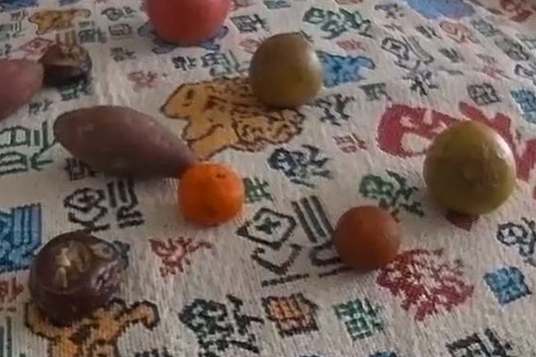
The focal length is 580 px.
Suppose the dark wrinkled fruit @ x=76, y=271 gets nudged to the left in the picture; would it end up more centred?
No
Tallying items from right to left across the image, does the red apple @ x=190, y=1 get tallied before the dark wrinkled fruit @ x=76, y=271?
Yes
Suppose the lens is sharp at the distance of the red apple. Is the dark wrinkled fruit @ x=76, y=271 blurry from being in front of the focus or behind the focus?
In front of the focus
In top-left-origin pixel coordinates, is the y of the red apple minus the y of the dark wrinkled fruit @ x=76, y=271 negative or positive?
Negative
Compared with the dark wrinkled fruit @ x=76, y=271, does the red apple have more room between it and the photo's top edge?
No
